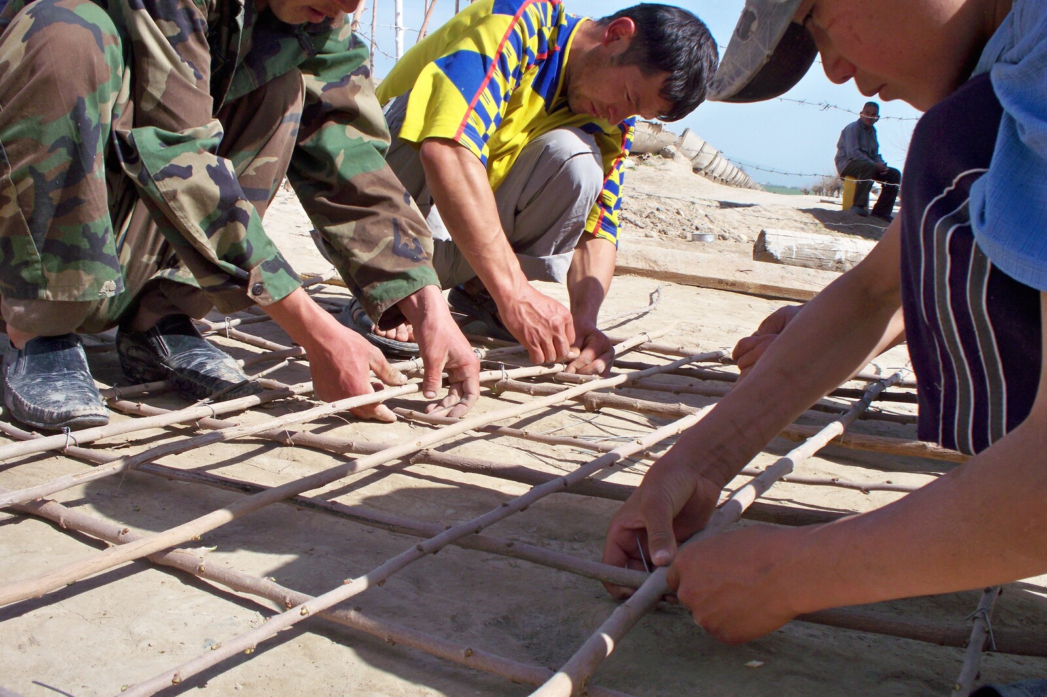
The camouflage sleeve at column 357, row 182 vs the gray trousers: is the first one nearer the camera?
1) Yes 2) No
1
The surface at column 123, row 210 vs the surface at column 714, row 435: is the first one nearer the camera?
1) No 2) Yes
1
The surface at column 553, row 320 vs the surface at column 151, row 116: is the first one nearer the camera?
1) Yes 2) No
2
